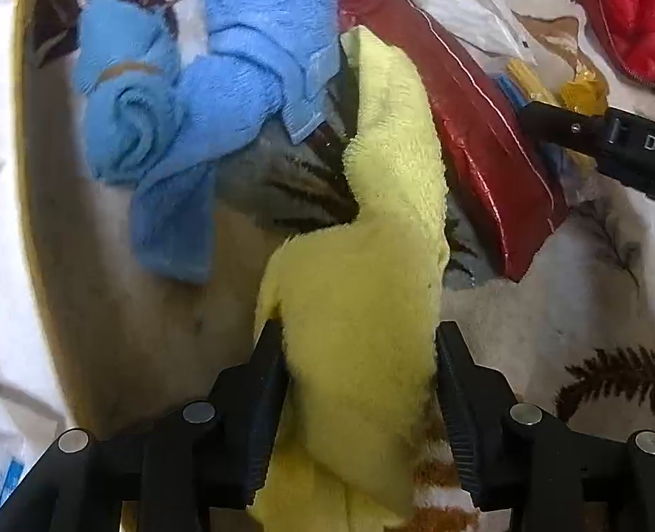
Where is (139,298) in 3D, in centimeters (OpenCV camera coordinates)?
(-6.1, 1.1, 13.0)

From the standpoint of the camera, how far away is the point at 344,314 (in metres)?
0.103

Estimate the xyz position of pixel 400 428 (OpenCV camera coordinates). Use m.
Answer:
(0.017, 0.039, 0.097)

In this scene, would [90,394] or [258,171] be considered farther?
[258,171]

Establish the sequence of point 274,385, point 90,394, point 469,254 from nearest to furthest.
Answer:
point 274,385, point 90,394, point 469,254

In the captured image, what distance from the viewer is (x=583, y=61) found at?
12.47 inches

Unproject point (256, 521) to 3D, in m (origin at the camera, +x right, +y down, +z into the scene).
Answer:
(-0.025, 0.086, 0.125)

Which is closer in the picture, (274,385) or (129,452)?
(129,452)

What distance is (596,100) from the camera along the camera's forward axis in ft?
0.723

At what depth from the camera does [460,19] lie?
22.7 cm

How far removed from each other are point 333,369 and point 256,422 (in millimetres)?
25

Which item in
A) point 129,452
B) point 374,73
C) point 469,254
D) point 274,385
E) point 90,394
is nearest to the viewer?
point 129,452

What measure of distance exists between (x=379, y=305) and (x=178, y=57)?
5.23 inches

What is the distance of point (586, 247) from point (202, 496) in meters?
0.248

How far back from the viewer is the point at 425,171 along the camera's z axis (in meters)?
0.131

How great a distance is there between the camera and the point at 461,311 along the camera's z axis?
0.177m

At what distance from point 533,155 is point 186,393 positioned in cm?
18.8

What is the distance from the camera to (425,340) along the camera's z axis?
0.103 m

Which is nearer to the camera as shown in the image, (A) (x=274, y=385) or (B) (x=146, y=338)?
(A) (x=274, y=385)

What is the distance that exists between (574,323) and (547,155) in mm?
93

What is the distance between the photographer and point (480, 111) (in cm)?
18.1

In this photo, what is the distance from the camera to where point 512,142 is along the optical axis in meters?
0.186

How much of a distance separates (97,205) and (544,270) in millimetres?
206
